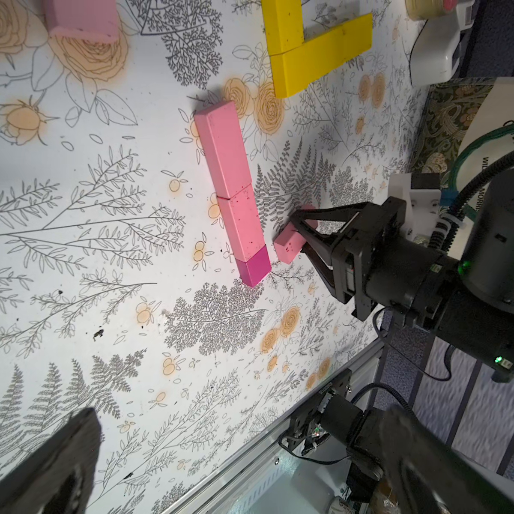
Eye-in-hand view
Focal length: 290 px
- how far left-right is the magenta cube relative to the hand
[centimeters] Answer in JSON. Use signs: + is right.
- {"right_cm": 1.7}
- How far off is the magenta cube from whoever took this picture? [centimeters] Answer in JSON.
- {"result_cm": 27.1}
